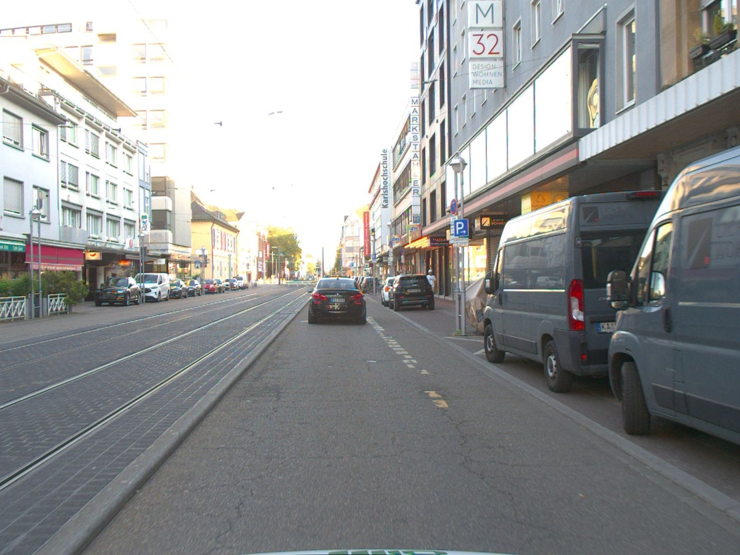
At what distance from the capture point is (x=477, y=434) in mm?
7345

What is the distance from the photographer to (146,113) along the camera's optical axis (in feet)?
245

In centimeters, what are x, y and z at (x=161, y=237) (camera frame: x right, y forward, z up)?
(-2106, 7484, 389)

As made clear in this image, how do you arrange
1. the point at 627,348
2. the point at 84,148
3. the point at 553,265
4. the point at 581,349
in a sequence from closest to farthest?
the point at 627,348 → the point at 581,349 → the point at 553,265 → the point at 84,148

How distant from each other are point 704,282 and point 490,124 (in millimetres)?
22865

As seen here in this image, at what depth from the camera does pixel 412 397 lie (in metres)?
9.49

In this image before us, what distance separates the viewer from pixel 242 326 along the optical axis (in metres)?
21.8

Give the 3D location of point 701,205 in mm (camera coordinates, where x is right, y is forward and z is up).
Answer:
(2621, 5980, 542)

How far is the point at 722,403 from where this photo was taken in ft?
18.5

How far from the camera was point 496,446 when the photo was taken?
6809 millimetres

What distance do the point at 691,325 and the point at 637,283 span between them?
42.4 inches

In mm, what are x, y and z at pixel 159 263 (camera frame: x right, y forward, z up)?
(-18335, 64418, 1131)

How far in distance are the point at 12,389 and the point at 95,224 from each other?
1809 inches

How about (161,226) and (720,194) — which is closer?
(720,194)

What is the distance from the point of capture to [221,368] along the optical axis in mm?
11716

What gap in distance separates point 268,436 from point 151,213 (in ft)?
207

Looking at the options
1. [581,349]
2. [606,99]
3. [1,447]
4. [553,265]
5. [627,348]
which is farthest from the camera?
[606,99]

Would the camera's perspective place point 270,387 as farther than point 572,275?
Yes

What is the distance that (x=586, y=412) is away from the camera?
27.9 feet

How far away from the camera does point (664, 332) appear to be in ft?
21.8

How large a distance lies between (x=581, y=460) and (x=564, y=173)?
11152 mm

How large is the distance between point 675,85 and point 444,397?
5.59 metres

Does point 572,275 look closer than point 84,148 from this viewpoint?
Yes
